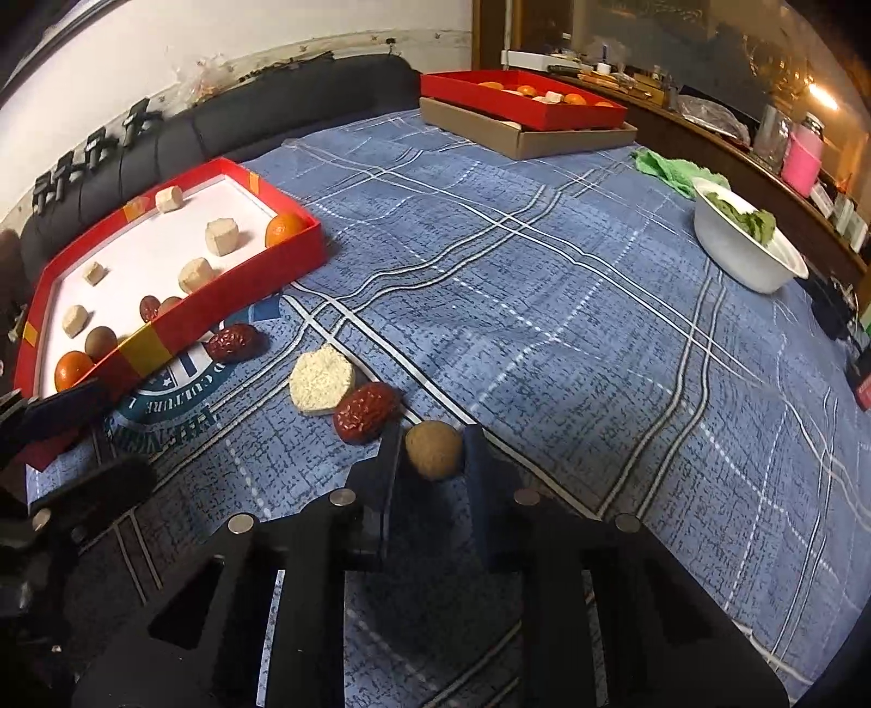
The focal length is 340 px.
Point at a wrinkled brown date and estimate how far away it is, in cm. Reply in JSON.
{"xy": [361, 416], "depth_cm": 12.0}
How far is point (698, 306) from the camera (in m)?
0.176
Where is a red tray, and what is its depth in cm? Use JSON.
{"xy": [455, 87], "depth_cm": 34.4}
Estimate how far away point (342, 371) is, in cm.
12.9
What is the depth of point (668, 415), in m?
0.127
